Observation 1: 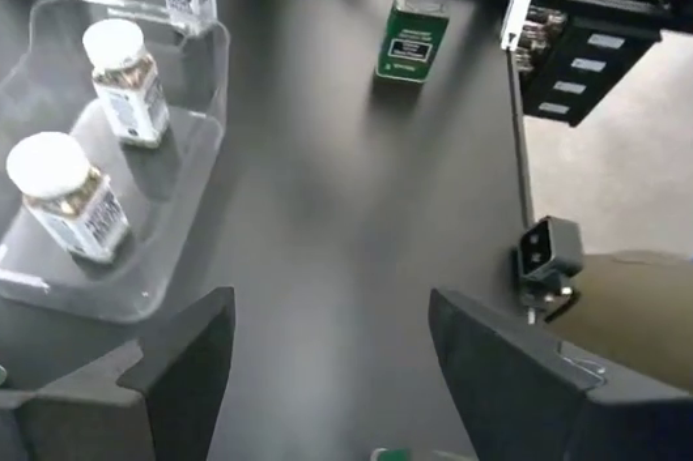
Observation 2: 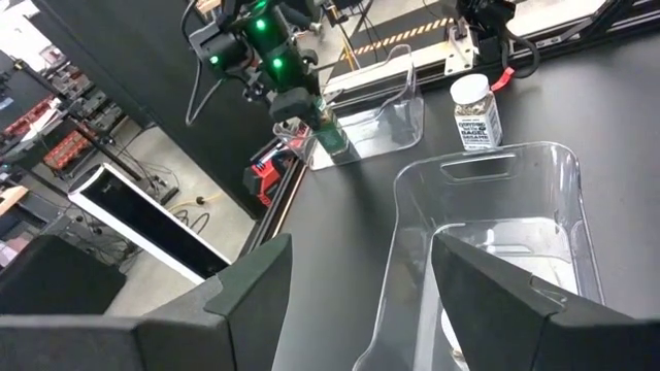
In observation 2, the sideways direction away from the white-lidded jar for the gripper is left.
